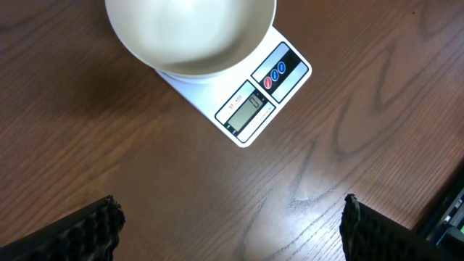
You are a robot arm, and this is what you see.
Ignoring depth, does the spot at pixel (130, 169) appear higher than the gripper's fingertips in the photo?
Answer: yes
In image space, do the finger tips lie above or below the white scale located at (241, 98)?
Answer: below
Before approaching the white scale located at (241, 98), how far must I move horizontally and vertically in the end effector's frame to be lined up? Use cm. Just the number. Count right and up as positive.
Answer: [1.1, -2.7]
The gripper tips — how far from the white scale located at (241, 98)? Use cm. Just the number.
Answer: 23.1
